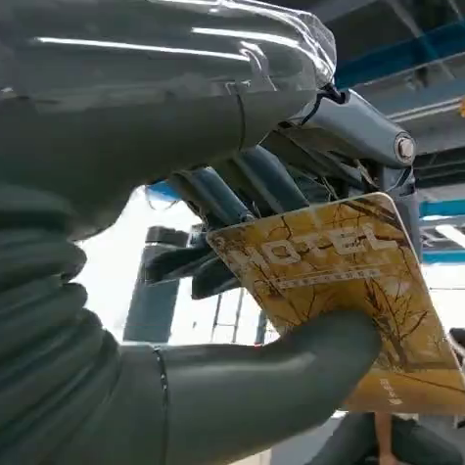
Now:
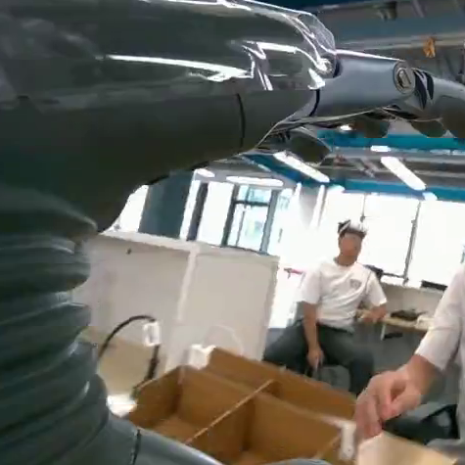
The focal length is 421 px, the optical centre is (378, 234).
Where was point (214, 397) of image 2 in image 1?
out of view
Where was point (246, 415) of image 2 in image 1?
out of view
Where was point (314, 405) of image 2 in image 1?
out of view
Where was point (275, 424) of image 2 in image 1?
out of view
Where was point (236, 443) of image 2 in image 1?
out of view
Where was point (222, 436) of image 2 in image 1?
out of view
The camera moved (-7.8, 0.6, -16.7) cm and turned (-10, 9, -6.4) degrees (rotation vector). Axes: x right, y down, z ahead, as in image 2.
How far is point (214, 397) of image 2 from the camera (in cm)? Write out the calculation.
Same point in image 1: out of view, so can't triangulate
Estimated depth ≈ 41.3 cm
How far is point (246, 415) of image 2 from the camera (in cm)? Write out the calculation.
Same point in image 1: out of view, so can't triangulate
Estimated depth ≈ 38.7 cm
